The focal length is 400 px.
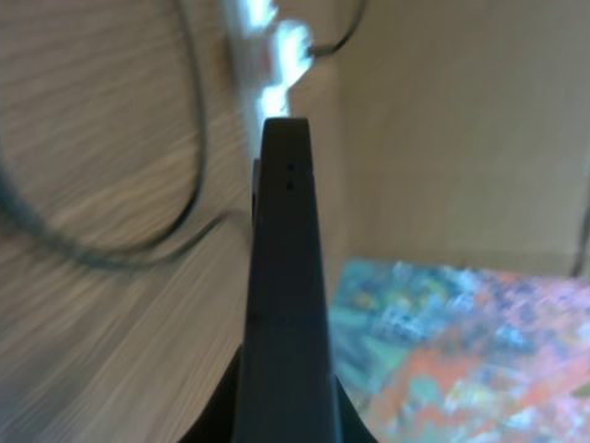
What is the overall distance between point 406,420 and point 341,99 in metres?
0.89

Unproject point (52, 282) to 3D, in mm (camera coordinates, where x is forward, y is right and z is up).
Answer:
(189, -117, -29)

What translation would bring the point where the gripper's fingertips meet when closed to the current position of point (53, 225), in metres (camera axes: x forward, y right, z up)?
(0.093, -0.113, 0.032)

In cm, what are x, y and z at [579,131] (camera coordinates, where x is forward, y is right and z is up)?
(66.4, 47.0, 14.9)

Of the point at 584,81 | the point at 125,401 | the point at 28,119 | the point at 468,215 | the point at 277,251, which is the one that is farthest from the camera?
the point at 468,215

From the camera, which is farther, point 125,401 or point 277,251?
point 125,401

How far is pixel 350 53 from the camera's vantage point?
2.331 ft

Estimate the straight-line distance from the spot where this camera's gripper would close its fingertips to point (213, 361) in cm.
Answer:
27.0

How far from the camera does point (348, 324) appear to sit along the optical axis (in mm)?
1027

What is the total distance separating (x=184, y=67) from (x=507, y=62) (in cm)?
57.8

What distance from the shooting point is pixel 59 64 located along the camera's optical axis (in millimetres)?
187

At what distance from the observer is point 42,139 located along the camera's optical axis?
181 mm

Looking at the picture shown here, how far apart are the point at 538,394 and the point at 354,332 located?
0.45m

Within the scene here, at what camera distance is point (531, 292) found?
828 millimetres

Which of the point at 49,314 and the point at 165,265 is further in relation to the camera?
the point at 165,265

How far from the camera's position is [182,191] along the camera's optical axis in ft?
0.94

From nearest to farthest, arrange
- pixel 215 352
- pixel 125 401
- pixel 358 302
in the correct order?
pixel 125 401
pixel 215 352
pixel 358 302

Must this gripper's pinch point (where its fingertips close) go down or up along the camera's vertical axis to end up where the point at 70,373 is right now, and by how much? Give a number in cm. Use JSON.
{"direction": "down", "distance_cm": 4.4}

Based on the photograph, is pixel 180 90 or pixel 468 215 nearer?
pixel 180 90

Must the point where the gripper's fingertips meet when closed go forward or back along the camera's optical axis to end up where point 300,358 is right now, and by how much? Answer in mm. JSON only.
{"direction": "back", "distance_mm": 29}

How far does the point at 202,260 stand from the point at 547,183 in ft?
2.18

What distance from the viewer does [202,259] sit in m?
0.32

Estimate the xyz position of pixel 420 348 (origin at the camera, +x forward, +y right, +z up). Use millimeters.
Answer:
(992, 311, -315)

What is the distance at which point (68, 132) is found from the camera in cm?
19.4

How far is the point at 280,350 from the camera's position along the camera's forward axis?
67 mm

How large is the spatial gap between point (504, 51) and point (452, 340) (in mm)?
634

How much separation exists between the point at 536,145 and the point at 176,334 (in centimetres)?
67.8
